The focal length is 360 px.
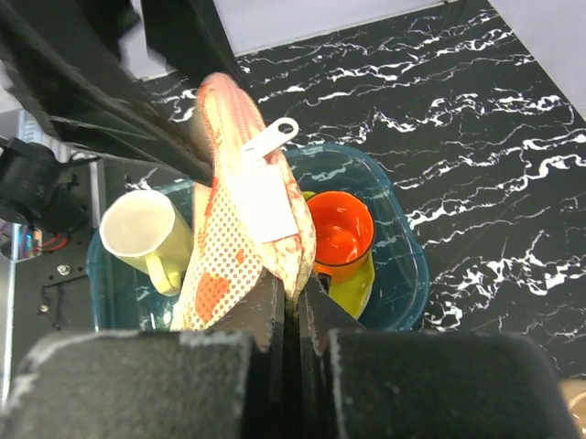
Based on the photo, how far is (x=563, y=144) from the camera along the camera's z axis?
52.7 cm

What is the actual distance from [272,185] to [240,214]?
1.3 cm

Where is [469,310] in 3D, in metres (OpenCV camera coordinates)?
(0.213, 0.107, 0.439)

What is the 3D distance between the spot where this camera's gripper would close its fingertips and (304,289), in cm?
4.3

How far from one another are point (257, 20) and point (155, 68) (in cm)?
20.6

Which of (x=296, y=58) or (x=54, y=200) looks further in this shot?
(x=296, y=58)

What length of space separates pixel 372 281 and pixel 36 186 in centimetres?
41.1

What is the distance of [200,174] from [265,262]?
87mm

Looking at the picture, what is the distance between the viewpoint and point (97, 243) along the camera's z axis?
41.8cm

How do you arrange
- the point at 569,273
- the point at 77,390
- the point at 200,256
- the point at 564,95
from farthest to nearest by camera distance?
the point at 564,95, the point at 569,273, the point at 200,256, the point at 77,390

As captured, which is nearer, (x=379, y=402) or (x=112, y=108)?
(x=379, y=402)

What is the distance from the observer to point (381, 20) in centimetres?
66.1

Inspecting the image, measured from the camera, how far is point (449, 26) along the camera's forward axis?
644mm

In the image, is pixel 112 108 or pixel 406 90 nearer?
pixel 112 108

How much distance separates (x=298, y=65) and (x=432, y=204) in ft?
1.108

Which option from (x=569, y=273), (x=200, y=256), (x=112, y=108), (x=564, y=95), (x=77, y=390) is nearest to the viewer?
(x=77, y=390)

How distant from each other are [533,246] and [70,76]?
20.68 inches

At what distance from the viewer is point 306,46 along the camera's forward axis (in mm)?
645

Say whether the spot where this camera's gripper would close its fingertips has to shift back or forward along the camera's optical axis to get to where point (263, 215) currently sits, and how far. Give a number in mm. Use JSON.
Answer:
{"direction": "back", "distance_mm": 42}

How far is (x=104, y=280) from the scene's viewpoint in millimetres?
428

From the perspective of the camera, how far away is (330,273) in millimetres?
386

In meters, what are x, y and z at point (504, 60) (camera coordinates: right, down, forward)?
(0.352, -0.276, 0.602)

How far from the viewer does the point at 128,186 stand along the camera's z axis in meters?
0.546

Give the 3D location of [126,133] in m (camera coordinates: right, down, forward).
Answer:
(-0.079, -0.042, 0.166)

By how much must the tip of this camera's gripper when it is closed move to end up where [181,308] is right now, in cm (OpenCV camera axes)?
(-5.4, 2.2, 2.5)

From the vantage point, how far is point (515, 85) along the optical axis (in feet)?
1.898

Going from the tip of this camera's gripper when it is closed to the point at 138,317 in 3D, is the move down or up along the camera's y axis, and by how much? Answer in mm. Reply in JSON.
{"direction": "down", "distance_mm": 103}
